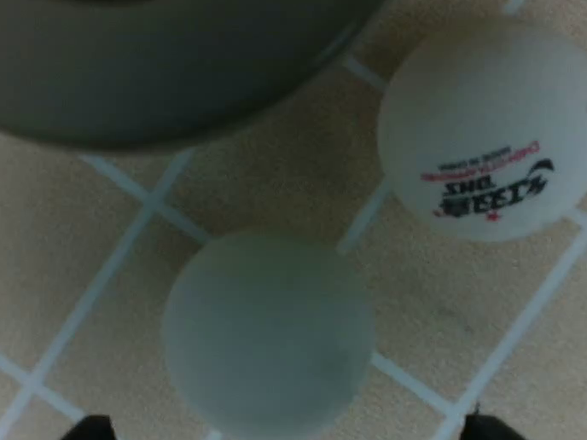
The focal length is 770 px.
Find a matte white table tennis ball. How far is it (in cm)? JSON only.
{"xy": [495, 113], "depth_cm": 12.3}
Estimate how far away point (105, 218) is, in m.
0.168
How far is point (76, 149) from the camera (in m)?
0.077
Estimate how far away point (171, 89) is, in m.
0.075
